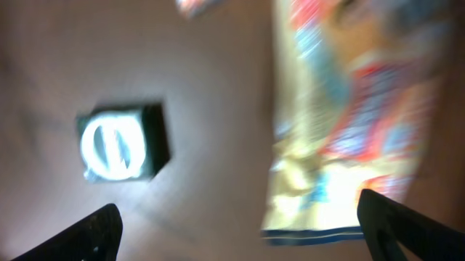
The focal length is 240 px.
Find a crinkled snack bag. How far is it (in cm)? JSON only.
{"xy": [360, 46], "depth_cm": 20.0}
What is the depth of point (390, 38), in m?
0.20
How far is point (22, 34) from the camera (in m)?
0.21
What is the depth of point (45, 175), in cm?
23.7
